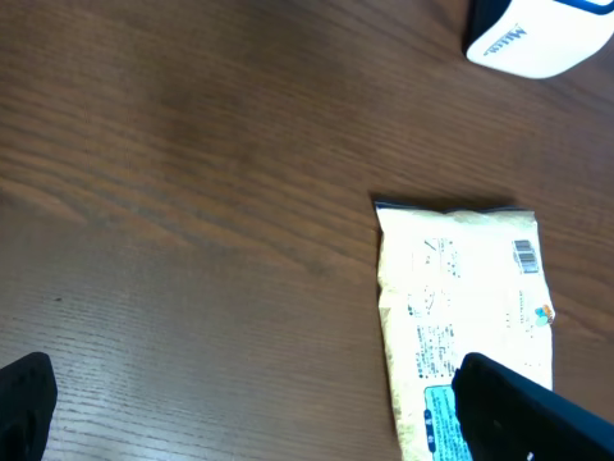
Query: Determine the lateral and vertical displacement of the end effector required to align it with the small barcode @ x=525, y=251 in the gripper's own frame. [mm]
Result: The sideways and vertical offset from the gripper's axis to the small barcode @ x=525, y=251 is 198mm to the right and 72mm down.
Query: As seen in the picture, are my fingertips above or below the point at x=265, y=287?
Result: In the picture, the fingertips are below the point at x=265, y=287.
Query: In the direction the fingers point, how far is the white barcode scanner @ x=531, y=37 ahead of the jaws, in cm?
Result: 27cm or so.
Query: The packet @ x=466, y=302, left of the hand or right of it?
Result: It's right for the packet @ x=466, y=302.
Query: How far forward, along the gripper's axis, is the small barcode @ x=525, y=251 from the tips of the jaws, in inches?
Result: Still 8in.
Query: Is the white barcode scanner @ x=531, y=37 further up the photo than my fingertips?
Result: Yes.
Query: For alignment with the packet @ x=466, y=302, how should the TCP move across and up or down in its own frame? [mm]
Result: To center the packet @ x=466, y=302 on the tool axis, the gripper moves 156mm to the right and 106mm down.
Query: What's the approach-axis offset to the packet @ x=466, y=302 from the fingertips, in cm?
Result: 18cm from the fingertips.
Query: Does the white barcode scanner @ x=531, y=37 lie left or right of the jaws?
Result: Right, no doubt.
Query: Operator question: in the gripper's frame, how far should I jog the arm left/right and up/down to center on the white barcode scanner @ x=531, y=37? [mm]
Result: It's 207mm to the right and 67mm up in the gripper's frame.
